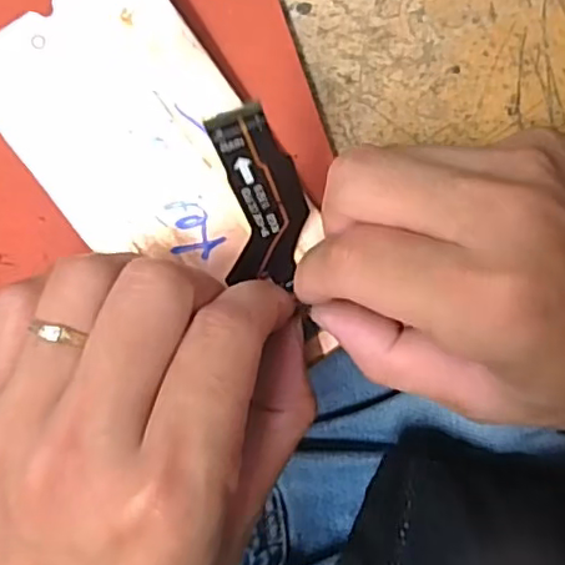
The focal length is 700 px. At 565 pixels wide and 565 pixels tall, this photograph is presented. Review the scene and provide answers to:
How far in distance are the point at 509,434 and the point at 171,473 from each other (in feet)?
0.910

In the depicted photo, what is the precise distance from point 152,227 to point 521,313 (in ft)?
0.438

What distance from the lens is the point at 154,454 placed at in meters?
0.186

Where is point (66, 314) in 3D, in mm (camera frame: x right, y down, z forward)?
(-57, 7, 203)

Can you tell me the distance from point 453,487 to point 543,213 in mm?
228

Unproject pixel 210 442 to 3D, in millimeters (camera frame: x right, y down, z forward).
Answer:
(-17, 39, 190)

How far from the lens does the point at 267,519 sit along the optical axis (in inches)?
17.04

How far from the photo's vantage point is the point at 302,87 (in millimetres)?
244

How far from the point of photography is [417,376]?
222mm

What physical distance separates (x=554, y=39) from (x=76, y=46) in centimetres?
17.0

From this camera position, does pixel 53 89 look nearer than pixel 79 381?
No

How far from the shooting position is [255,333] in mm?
206

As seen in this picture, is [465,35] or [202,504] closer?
[202,504]

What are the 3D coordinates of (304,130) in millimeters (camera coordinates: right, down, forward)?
(8, -54, 246)

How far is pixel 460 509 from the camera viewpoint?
0.364 metres

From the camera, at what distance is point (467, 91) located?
246 mm

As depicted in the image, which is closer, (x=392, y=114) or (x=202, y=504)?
(x=202, y=504)

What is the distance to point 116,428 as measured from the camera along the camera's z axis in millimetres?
189

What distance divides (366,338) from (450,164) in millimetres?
65

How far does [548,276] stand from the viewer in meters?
0.175

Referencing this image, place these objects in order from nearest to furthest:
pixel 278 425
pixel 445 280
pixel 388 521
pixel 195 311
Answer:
pixel 445 280
pixel 195 311
pixel 278 425
pixel 388 521

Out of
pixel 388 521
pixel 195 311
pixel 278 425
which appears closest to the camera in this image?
pixel 195 311

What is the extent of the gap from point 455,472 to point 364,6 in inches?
9.69
